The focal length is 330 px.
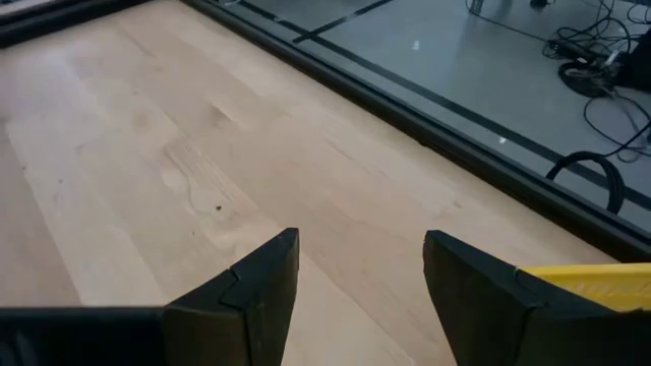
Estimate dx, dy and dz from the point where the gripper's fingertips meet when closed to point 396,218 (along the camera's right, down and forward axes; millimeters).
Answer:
(46, 8, 159)

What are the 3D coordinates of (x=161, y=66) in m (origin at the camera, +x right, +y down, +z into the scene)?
(-0.222, -0.159, 0.436)

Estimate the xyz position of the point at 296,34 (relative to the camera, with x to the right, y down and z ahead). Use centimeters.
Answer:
(-21.7, -107.7, 232.7)

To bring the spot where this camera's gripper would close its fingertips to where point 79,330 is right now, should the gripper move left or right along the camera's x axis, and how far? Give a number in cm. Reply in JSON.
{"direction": "left", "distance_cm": 3.7}

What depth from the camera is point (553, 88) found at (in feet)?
5.777

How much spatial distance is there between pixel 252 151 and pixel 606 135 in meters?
1.825

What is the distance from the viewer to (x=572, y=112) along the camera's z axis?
1631mm

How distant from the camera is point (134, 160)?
324 millimetres

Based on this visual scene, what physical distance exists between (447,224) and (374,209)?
5.8 cm

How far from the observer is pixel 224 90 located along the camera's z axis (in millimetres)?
394

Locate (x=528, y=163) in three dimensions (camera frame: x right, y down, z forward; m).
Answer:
(0.885, -0.097, 1.432)

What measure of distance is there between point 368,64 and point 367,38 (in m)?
0.341

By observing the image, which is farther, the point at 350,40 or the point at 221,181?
the point at 350,40

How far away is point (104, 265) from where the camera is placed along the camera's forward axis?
0.251 m

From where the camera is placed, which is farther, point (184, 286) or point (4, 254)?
point (4, 254)

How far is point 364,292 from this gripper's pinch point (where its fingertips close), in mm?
134

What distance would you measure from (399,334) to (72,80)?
0.492m

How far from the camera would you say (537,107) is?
1.669 meters

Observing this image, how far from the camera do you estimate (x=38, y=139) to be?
13.76 inches

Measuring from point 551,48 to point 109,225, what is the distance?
8.264 ft

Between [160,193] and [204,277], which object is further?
[160,193]

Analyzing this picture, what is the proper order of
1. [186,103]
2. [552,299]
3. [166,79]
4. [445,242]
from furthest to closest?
[166,79] > [186,103] > [445,242] > [552,299]

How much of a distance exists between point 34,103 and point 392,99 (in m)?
0.427

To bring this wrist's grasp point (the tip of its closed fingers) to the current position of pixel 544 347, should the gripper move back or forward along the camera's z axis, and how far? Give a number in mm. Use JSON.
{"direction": "back", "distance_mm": 56}

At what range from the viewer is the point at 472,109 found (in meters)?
1.690

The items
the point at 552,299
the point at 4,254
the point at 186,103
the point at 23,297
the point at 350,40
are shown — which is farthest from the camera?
the point at 350,40

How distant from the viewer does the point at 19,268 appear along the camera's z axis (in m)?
0.252
